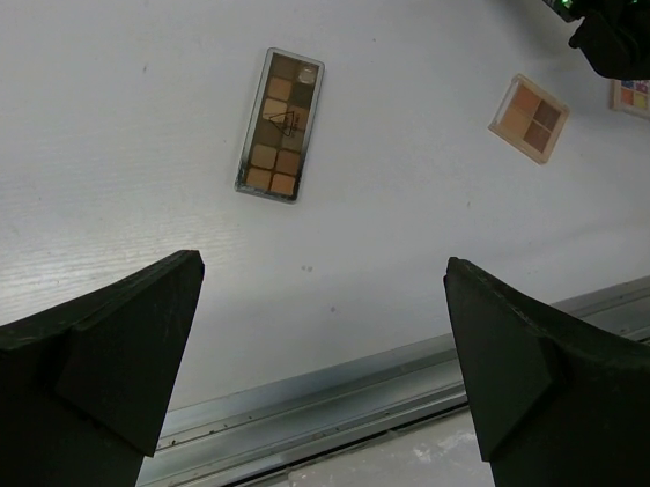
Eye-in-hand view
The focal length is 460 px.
> What's the minimum gripper opening that fits around the long brown eyeshadow palette at <281, 125>? I need it in centimeters. Number only.
5.1
> What's the minimum gripper opening that fits around the small multicolour palette at <530, 119>? I need it in centimeters. Number only.
6.9
> What's farther from the viewpoint: the small multicolour palette at <530, 119> or the long brown eyeshadow palette at <281, 125>?
small multicolour palette
> Looking at this picture, how long is the long brown eyeshadow palette at <281, 125>? I need it in centimeters. Number only.
12.9
> So how far is the small multicolour palette at <530, 119> from the long brown eyeshadow palette at <281, 125>? I need it in centimeters. Number only.
25.0
